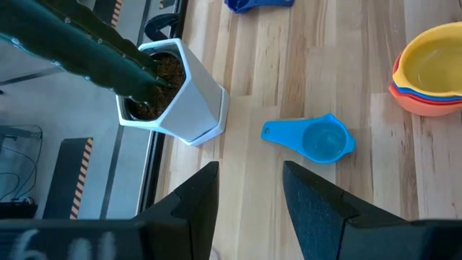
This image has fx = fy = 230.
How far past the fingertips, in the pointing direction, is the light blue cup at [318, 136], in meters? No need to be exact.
0.21 meters
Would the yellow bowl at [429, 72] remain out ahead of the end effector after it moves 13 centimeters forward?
yes
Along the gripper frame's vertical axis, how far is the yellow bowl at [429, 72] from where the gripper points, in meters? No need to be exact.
up: 0.03 meters
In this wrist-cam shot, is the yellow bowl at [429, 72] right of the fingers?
yes
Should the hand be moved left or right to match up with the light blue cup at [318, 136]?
right
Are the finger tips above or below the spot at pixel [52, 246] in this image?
above
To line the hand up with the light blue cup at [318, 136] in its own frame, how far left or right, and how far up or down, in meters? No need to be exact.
right: 0.11 meters and down: 0.06 meters
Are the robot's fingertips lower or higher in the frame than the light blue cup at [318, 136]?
lower
